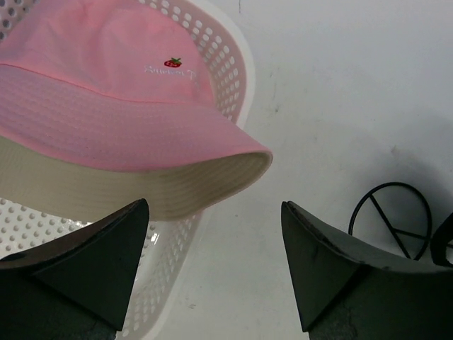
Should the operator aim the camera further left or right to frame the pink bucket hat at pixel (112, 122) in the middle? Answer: left
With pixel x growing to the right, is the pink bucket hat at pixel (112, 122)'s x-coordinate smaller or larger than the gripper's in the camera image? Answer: smaller
